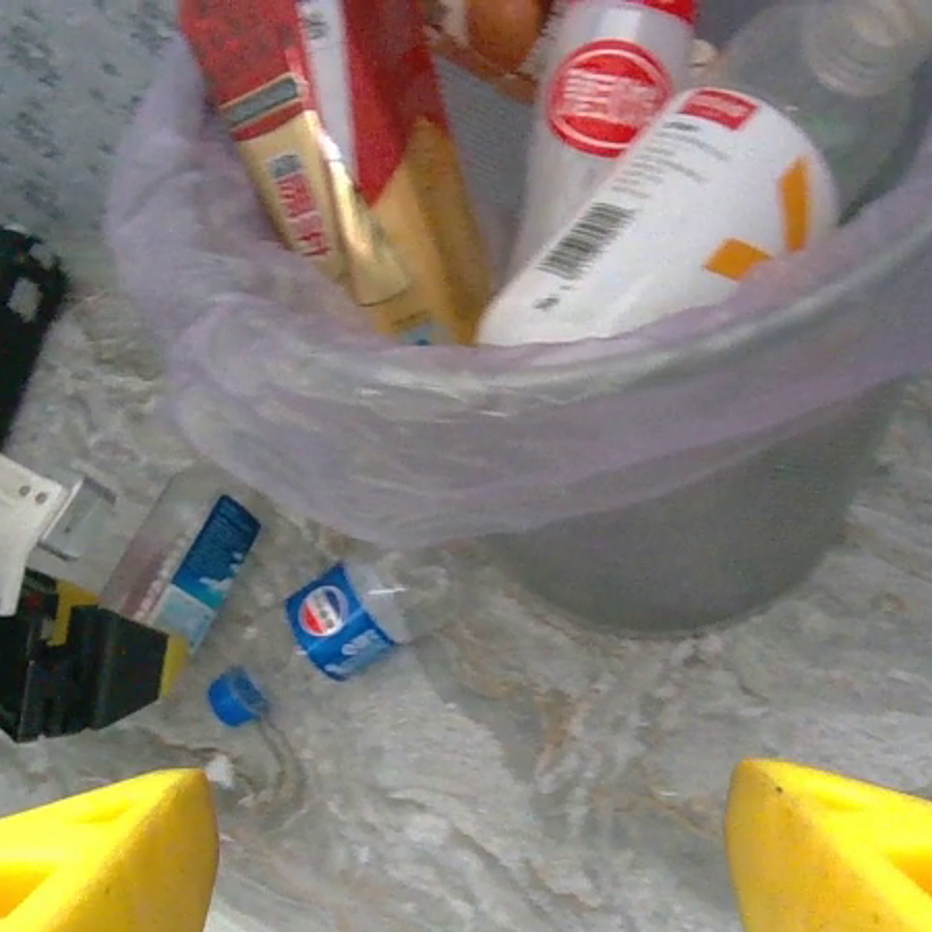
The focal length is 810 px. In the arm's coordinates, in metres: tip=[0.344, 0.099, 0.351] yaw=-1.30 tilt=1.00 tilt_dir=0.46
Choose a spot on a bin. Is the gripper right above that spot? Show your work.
Bin: pixel (663, 475)
Where the gripper would land: (680, 924)
Gap right in the picture ≈ 0.026 m (as if seen from straight overhead; perspective puts the point's pixel left of the landing spot)
Gap up in the picture ≈ 0.091 m
Picture right, in the arm's axes = (cos(yaw), sin(yaw)) = (cos(-1.30), sin(-1.30)) = (0.267, -0.964)
Picture up, in the arm's axes = (-sin(yaw), cos(yaw)) = (0.964, 0.267)
Move = gap right × picture right + gap up × picture up = 0.026 × (0.267, -0.964) + 0.091 × (0.964, 0.267) = (0.095, -0.001) m
Target = tip + move = (0.344, 0.099) + (0.095, -0.001) = (0.439, 0.098) m
Length of the move = √(0.095² + (-0.001)²) = 0.095 m
Lined up (within 0.02 m)? 0.095 ≥ 0.02, so no
